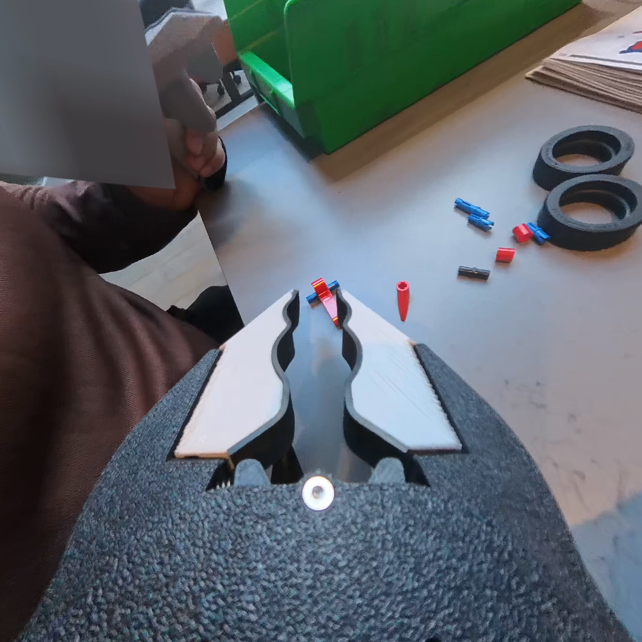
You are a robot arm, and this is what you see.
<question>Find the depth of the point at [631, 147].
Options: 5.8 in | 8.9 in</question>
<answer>5.8 in</answer>
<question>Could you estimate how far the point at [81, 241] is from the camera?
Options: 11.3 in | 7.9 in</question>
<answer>11.3 in</answer>
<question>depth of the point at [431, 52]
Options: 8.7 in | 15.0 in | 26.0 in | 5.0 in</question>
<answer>8.7 in</answer>
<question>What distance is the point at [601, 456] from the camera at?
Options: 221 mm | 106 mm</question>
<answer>106 mm</answer>
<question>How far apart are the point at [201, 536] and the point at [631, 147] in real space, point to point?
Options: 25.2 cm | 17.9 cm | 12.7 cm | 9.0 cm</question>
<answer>25.2 cm</answer>
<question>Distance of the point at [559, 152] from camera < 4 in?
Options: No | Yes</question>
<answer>No</answer>
